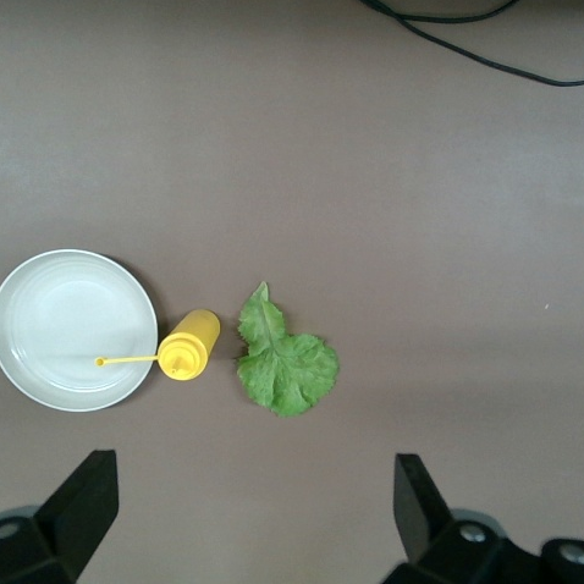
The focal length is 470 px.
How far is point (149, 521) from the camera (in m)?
0.626
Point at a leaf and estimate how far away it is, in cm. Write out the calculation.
Pixel: (286, 370)
Endpoints: (240, 323), (318, 398)
Apparent size = sqrt((318 - 240)^2 + (398 - 323)^2) = 108 px
Physical size: about 13.8 cm
Depth = focal length * physical size / apparent size = 470 * 13.8 / 108 = 60.1 cm
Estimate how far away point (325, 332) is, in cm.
60.1
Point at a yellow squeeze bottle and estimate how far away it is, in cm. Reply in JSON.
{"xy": [183, 351], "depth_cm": 44.3}
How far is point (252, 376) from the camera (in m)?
0.579
